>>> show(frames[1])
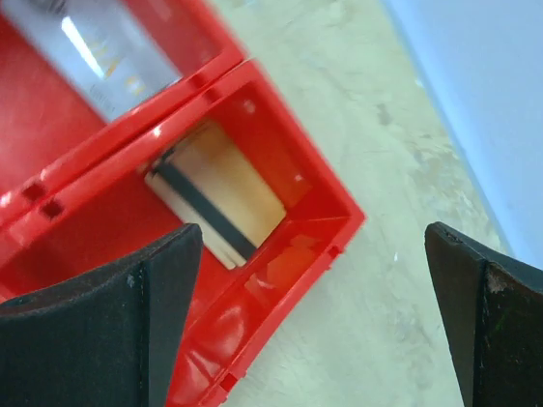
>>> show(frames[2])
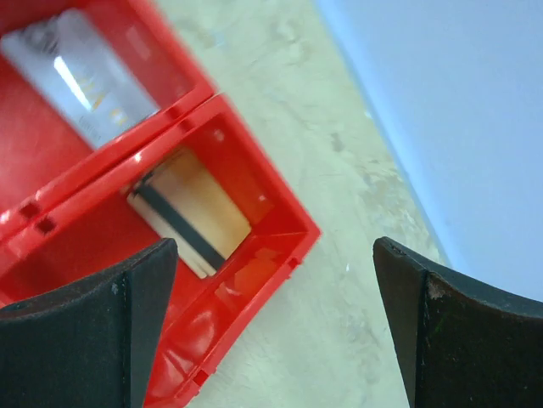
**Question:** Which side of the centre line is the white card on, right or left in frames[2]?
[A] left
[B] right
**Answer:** A

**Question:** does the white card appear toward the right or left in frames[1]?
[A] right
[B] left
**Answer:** B

